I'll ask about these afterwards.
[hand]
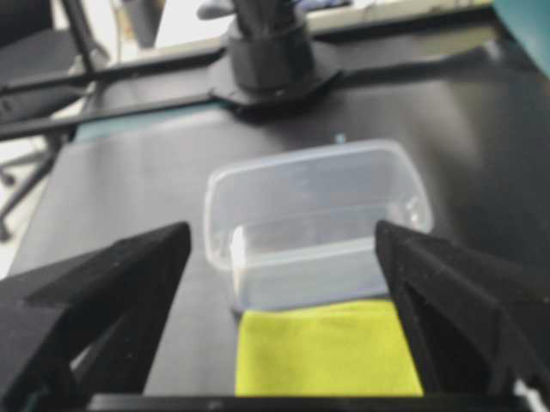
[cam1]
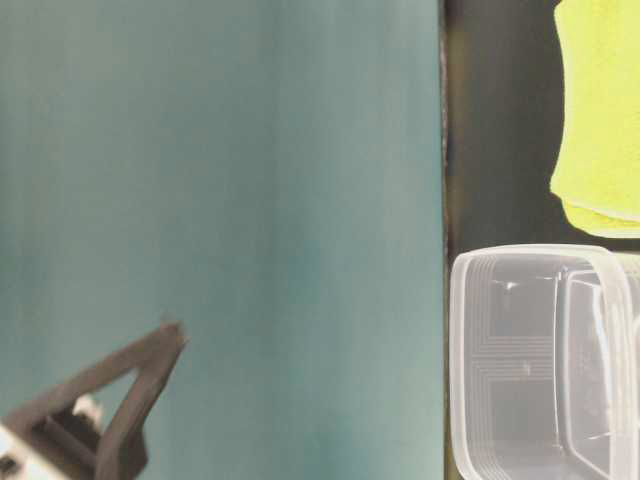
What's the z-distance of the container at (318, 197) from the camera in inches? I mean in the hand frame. Somewhere near 20.3 inches.
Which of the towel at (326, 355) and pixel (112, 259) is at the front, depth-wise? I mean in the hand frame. Should be pixel (112, 259).
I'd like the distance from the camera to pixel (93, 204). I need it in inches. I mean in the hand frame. 22.2 inches, roughly.
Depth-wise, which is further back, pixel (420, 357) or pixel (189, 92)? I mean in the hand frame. Farther: pixel (189, 92)
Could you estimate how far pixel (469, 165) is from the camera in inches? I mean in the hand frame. It's 21.6 inches away.
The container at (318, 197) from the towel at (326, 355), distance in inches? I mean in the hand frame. About 6.4 inches.
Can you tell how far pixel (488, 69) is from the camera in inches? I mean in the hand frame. 26.3 inches.
